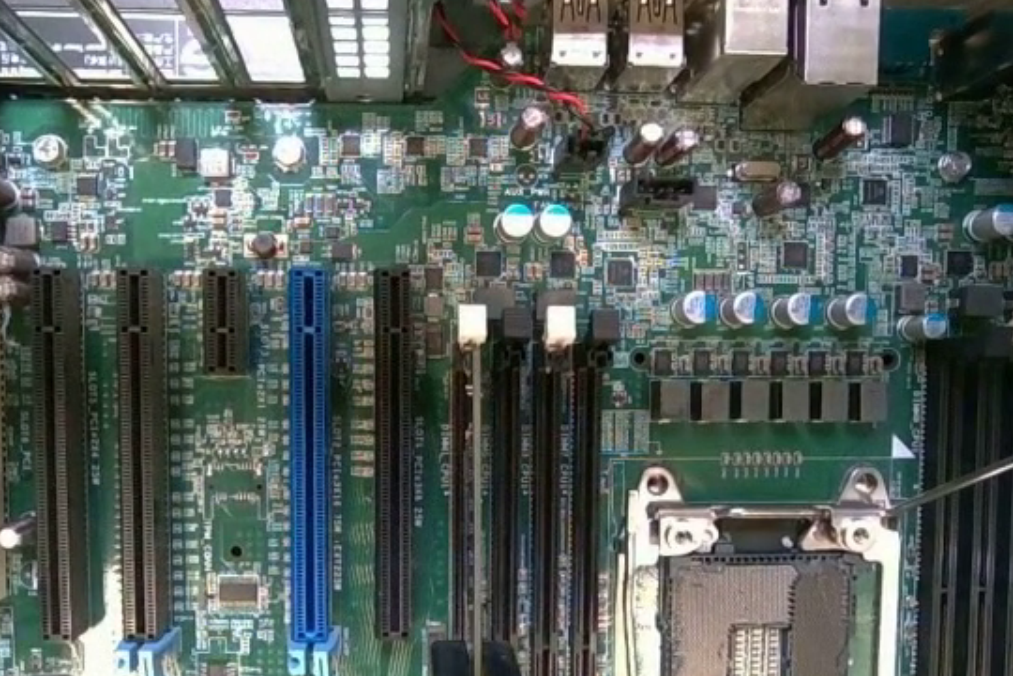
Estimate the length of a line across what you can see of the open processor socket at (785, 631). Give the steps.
Physical span ≈ 7.7 cm
Endpoints: (616, 630), (898, 632)
Apparent span = √((898 − 616)² + (632 − 630)²) = 282 px
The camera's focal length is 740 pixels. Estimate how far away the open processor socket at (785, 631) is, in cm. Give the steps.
Depth = focal length × physical span ÷ apparent span = 740 × 7.7 ÷ 282 = 20.2 cm
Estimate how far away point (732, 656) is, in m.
0.191
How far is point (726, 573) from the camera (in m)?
0.190
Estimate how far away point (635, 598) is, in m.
0.190
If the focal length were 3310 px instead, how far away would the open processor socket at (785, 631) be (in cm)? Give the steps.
Depth = focal length × physical span ÷ apparent span = 3310 × 7.7 ÷ 282 = 90.4 cm
